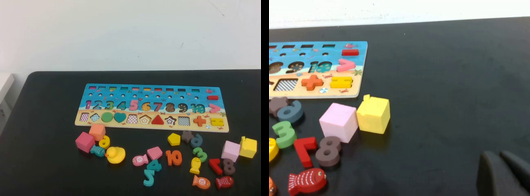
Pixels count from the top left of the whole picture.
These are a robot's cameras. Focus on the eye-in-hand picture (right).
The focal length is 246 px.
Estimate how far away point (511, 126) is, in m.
0.364
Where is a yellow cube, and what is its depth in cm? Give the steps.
Position in the image: (374, 115)
Endpoints: (368, 132), (377, 97)
Size in pixels = √((377 - 368)² + (132 - 97)²) = 36 px
Physical size ≈ 5.1 cm
Distance from the camera = focal length × physical size / size in pixels = 246 × 5.1 / 36 = 34.8 cm
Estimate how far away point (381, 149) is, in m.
0.333
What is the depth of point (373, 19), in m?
0.634
